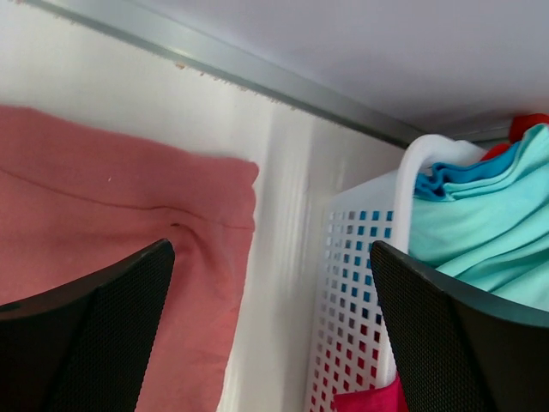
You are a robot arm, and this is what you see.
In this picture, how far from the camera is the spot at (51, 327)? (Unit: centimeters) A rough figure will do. 7cm
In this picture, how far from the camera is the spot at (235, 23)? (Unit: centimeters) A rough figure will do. 23cm
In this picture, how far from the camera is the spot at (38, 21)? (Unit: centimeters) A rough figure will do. 18cm
